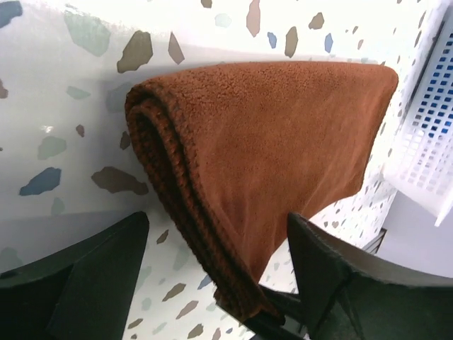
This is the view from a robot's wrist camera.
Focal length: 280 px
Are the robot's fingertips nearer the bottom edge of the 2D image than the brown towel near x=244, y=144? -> Yes
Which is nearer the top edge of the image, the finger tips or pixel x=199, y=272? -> The finger tips
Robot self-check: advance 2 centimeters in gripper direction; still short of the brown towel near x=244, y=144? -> Yes
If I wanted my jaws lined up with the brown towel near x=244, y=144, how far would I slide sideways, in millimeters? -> 16 millimeters to the right
